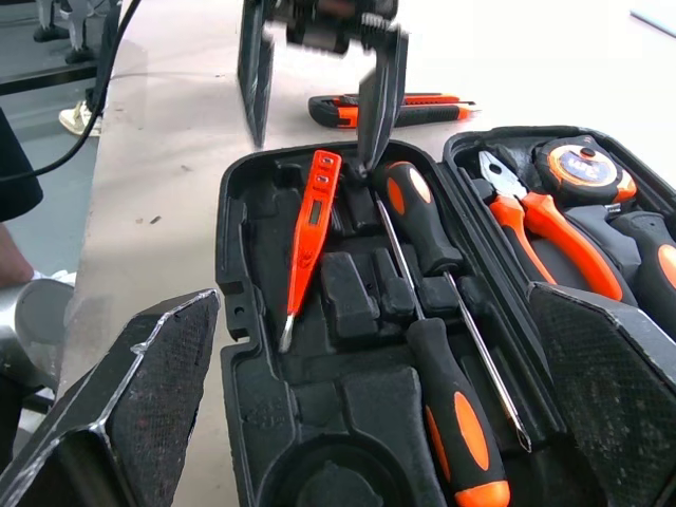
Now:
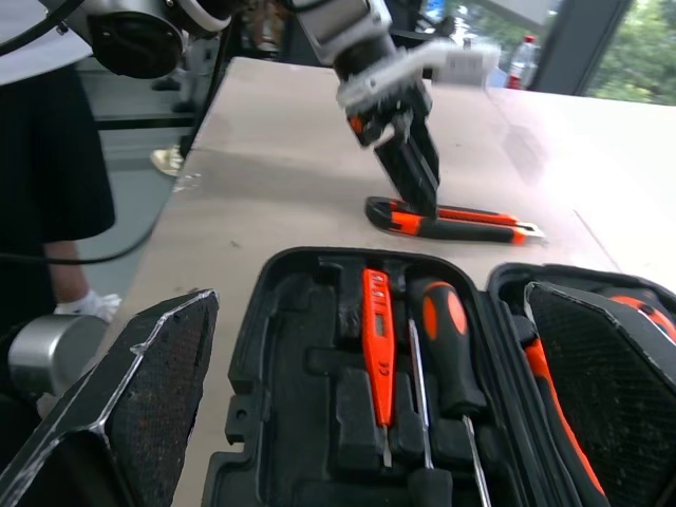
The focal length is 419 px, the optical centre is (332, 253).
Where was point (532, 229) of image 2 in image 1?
[474, 103]
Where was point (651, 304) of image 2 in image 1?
[592, 147]
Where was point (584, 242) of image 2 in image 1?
[524, 106]
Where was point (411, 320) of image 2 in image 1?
[379, 201]
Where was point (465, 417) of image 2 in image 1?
[445, 273]
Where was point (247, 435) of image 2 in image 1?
[250, 327]
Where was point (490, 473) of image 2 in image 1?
[476, 314]
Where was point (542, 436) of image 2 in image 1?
[515, 273]
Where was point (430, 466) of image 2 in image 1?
[422, 318]
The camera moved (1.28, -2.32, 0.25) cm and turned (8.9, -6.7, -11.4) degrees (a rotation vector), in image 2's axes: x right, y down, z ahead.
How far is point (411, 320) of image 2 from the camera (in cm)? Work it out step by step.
Same point in image 1: (379, 201)
Lens distortion: small
Without the rotation = (379, 201) rotated by (-8.9, 6.7, 11.4) degrees = (432, 281)
Parallax in y = 281 - 320 = -39 px
Pixels from centre = 281 - 253 = 28 px
Depth = (focal length × move down - pixels from centre × move ahead) / parallax = (419 × (-2.32) - 28 × 0.25) / (-39) = (-972.08 - 7) / (-39) = -979.08 / (-39) = 25.1 cm
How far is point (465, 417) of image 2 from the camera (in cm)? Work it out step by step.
Same point in image 1: (445, 273)
Lens distortion: small
Without the rotation = (445, 273) rotated by (-8.9, 6.7, 11.4) degrees = (489, 370)
Parallax in y = 370 - 417 = -47 px
Pixels from centre = 370 - 253 = 117 px
Depth = (focal length × move down - pixels from centre × move ahead) / parallax = (419 × (-2.32) - 117 × 0.25) / (-47) = (-972.08 - 29.25) / (-47) = -1001.33 / (-47) = 21.3 cm
